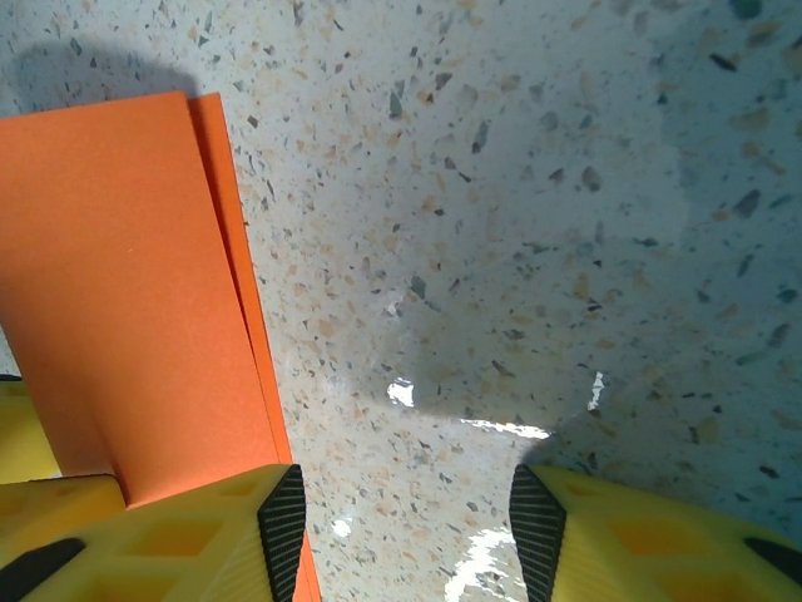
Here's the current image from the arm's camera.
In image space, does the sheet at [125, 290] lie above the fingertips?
yes

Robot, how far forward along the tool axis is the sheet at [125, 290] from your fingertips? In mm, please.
47

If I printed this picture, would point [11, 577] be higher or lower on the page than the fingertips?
lower

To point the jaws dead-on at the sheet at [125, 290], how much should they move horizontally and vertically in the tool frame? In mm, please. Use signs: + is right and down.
-73, -20

